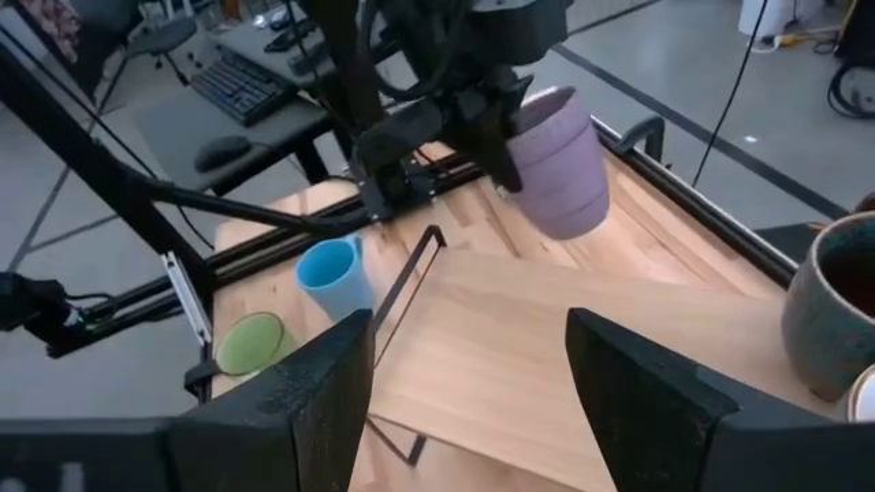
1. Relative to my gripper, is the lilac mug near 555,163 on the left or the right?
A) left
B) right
B
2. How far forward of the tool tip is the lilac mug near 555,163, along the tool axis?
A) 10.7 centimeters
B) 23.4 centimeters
B
